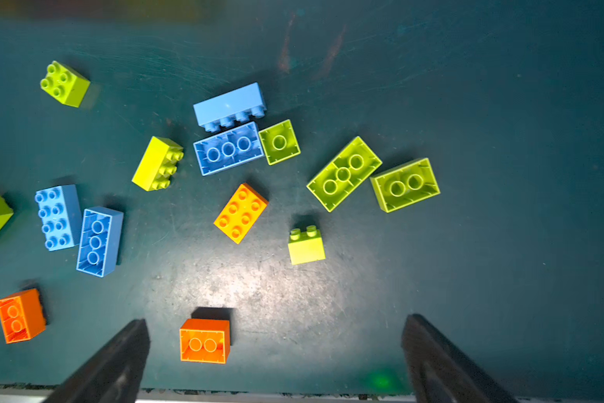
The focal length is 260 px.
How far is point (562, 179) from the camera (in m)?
0.241
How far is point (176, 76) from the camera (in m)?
0.280
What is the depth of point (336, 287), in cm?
27.2
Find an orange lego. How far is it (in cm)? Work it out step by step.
Position in the image: (242, 211)
Edge pixels: (225, 234), (256, 192)
Span in the image = sqrt((256 - 225)^2 + (234 - 192)^2) = 52 px
True span: about 5.0 cm
Depth = focal length * true span / span in the image = 260 * 5.0 / 52 = 25.0 cm
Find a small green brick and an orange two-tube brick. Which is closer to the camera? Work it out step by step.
Small green brick: at (281, 146), depth: about 25.7 cm
Orange two-tube brick: at (19, 309), depth: about 29.9 cm
Compare the depths: 25.7 < 29.9
Closer: small green brick
